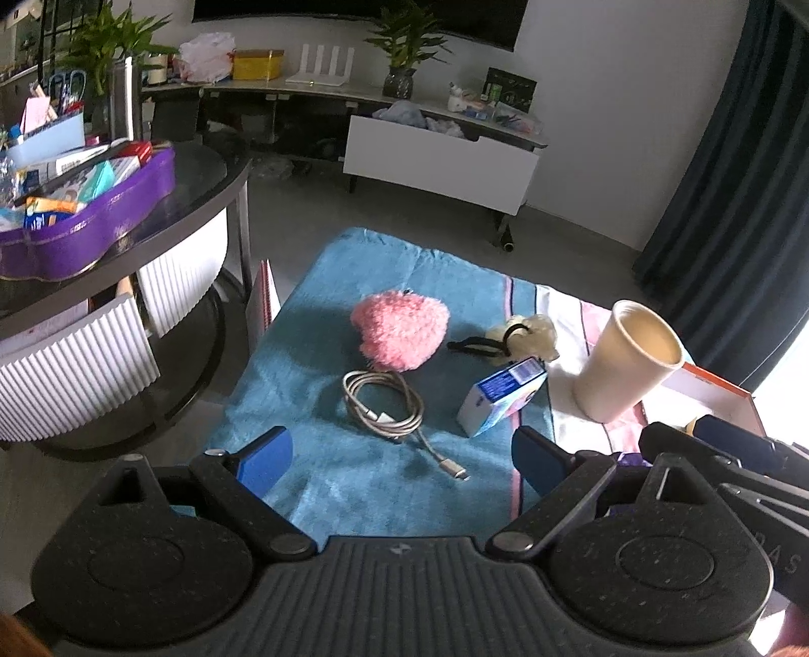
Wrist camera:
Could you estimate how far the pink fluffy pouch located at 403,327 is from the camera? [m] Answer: Approx. 0.298 meters
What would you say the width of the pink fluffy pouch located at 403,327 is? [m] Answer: Approx. 0.076 meters
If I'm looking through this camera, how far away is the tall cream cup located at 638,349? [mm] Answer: Approx. 266 millimeters
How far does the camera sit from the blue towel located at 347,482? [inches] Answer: Approx. 9.9 inches
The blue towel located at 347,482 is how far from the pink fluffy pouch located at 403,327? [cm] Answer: Approx. 12.6 centimeters
